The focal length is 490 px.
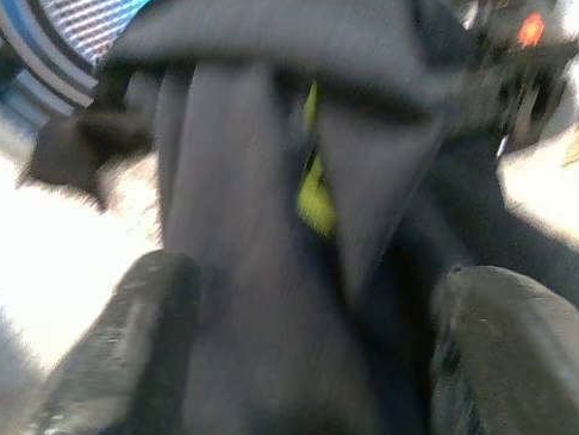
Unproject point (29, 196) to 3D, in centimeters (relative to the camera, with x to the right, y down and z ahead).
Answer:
(-13.9, -1.2, 25.5)

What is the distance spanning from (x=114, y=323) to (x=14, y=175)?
225 mm

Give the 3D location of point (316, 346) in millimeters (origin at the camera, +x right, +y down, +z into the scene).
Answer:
(6, 28, 105)

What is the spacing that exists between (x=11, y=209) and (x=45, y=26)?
0.494m

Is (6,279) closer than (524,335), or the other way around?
(524,335)

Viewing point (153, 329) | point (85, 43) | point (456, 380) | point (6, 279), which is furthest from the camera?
point (85, 43)

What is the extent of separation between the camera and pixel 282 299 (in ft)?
0.351

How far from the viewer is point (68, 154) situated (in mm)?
234

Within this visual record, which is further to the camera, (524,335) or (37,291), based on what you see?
(37,291)

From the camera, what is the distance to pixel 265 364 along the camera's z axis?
107 millimetres

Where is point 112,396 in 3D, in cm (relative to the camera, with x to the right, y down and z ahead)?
(-2.1, 2.2, 5.7)

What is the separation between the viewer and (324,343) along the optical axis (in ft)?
0.343

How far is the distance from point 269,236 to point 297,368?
0.097 feet

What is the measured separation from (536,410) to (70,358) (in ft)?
0.206

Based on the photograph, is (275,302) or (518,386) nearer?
(518,386)

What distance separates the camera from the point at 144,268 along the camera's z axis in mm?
81

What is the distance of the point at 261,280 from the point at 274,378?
22 millimetres

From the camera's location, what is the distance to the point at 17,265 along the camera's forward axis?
0.834 ft

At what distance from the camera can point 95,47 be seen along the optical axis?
0.673 m

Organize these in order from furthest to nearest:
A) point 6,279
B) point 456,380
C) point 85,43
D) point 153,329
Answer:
1. point 85,43
2. point 6,279
3. point 456,380
4. point 153,329

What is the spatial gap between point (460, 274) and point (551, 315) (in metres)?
0.026

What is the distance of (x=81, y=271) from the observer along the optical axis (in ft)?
0.866

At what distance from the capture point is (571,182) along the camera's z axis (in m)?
0.370
